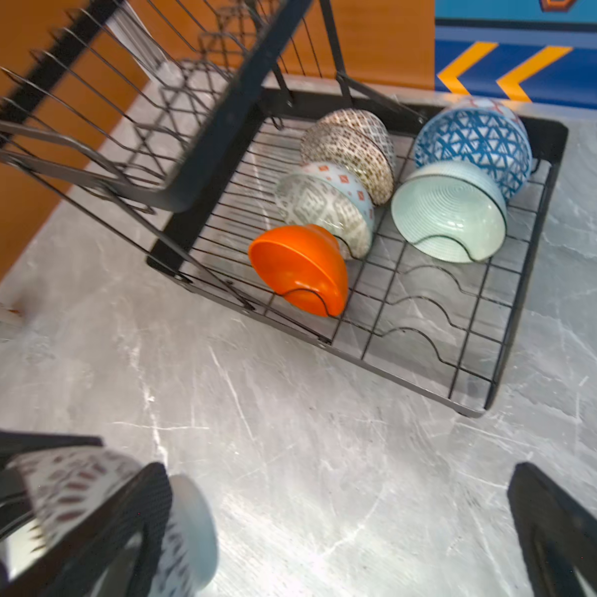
which way in the cam pic up or down so the jaws face the dish rack at (553, 136)

up

Is the gripper more to the left than the dish rack at (553, 136) is? Answer yes or no.

yes

What distance along the pointing axis separates the jaws from the dish rack at (553, 136)?

30.7 cm

